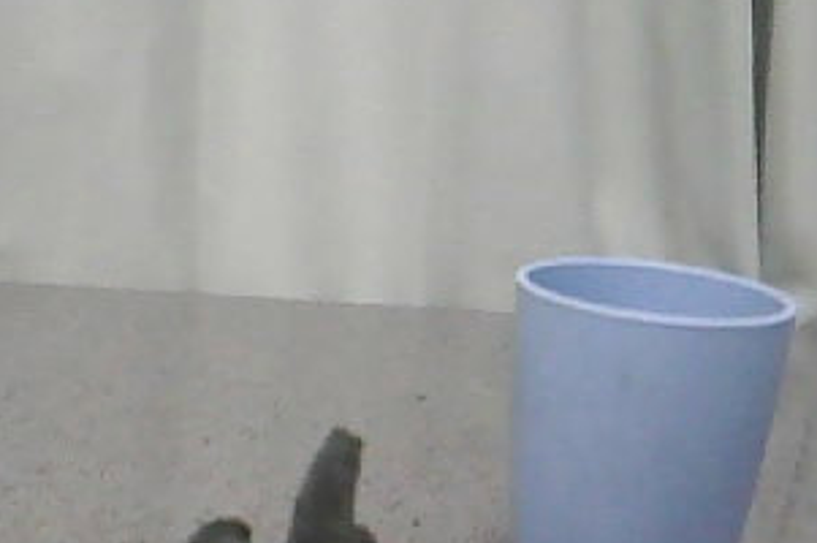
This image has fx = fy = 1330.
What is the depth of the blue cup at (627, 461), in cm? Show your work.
True size ~ 6.7 cm
Endpoints: (513, 459), (757, 464)
Apparent size = sqrt((757 - 513)**2 + (464 - 459)**2) = 244 px
Distance = focal length * true size / apparent size = 1330 * 6.7 / 244 = 36.5 cm
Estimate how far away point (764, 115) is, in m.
0.782
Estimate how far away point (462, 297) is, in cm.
81.1
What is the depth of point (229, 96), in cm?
77.3
